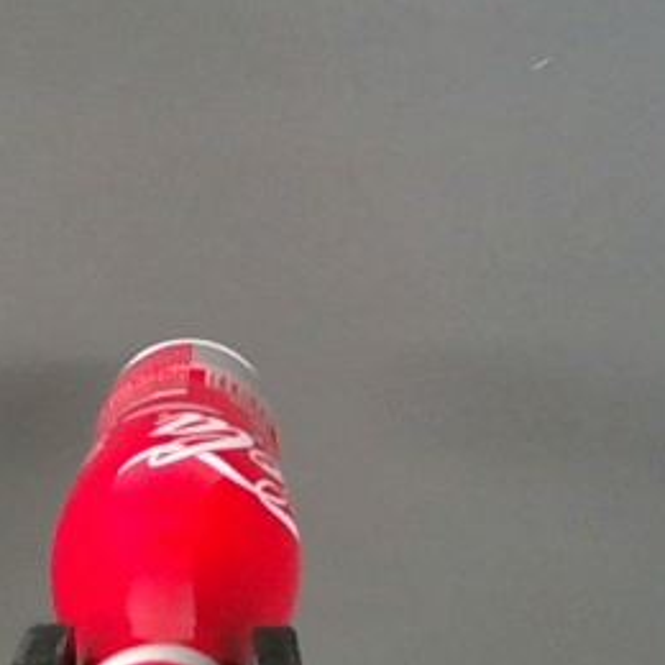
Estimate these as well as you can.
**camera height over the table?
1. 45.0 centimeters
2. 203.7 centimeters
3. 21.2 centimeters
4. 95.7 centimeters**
1. 45.0 centimeters

